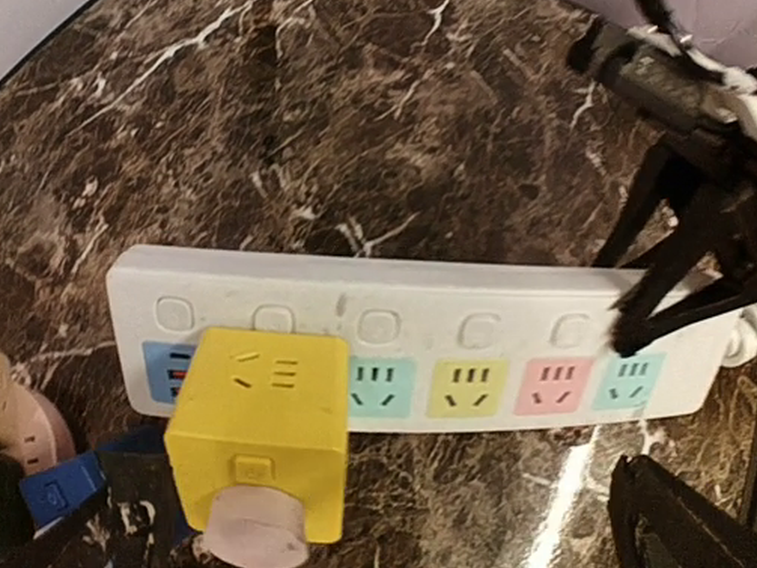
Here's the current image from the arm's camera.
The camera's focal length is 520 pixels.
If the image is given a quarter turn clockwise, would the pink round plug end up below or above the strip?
Above
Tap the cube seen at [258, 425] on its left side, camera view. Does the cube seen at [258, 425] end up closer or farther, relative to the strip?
Closer
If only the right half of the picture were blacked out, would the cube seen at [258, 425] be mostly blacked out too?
No
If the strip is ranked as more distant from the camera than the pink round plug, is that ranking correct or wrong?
Correct
